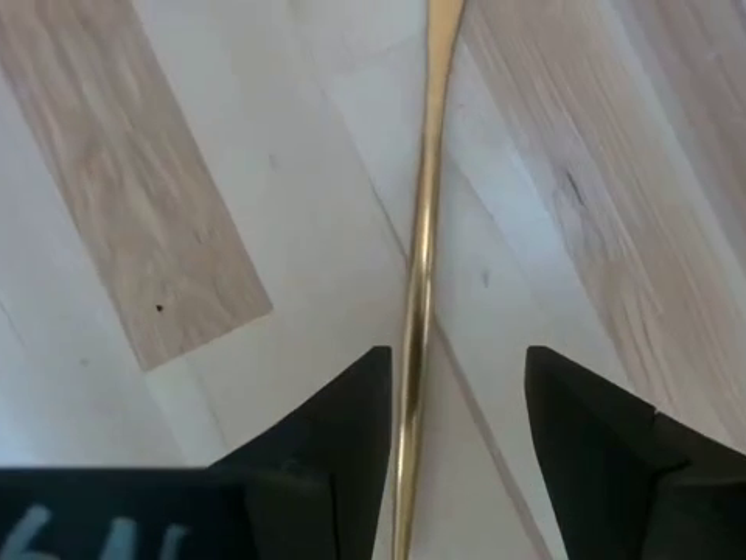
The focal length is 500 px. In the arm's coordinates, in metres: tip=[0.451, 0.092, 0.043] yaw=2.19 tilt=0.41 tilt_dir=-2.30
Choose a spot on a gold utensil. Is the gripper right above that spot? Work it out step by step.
Gold utensil: at (442, 31)
Where the gripper would land: (461, 353)
Gap right in the picture ≈ -0.005 m
Gap up in the picture ≈ 0.091 m
Picture right, in the arm's axes = (cos(yaw), sin(yaw)) = (cos(2.19), sin(2.19)) = (-0.580, 0.814)
Picture up, in the arm's axes = (-sin(yaw), cos(yaw)) = (-0.814, -0.580)
Move = gap right × picture right + gap up × picture up = -0.005 × (-0.580, 0.814) + 0.091 × (-0.814, -0.580) = (-0.071, -0.057) m
Goal = tip + move = (0.451, 0.092) + (-0.071, -0.057) = (0.380, 0.035) m
Distance to move = √((-0.071)² + (-0.057)²) = 0.091 m
Lined up (within 0.02 m)? 0.091 ≥ 0.02, so no
